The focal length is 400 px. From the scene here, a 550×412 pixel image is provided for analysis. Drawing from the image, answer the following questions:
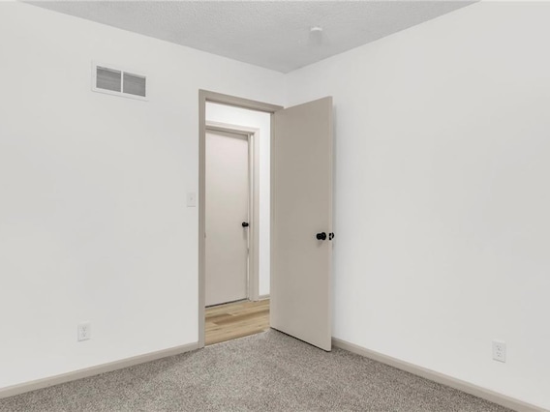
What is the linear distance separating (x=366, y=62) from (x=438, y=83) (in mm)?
648

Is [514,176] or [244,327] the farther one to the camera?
[244,327]

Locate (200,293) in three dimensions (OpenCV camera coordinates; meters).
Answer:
(-0.59, 0.70, 3.21)

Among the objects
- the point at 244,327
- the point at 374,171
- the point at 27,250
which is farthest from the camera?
the point at 244,327

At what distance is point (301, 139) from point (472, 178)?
1.41 metres

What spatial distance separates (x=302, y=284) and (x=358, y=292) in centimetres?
50

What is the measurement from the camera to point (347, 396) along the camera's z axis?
2.37 m

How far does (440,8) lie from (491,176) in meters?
1.08

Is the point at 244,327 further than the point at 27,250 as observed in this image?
Yes

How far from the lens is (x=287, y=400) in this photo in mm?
2321

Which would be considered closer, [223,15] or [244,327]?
[223,15]

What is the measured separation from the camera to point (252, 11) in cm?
248

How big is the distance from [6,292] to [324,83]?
8.86 ft

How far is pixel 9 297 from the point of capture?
243cm

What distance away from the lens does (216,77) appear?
129 inches

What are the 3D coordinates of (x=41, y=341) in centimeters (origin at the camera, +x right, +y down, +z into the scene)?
(-145, 84, 253)

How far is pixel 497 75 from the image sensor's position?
226 centimetres

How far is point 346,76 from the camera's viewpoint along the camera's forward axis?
316 cm

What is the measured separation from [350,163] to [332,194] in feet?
0.92

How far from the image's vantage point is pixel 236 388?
2.49 meters

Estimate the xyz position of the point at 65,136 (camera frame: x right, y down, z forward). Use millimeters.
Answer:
(-1343, -444, 2616)

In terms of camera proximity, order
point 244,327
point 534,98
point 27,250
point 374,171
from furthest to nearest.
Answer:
point 244,327 > point 374,171 > point 27,250 > point 534,98

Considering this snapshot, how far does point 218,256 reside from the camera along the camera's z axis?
4532 mm
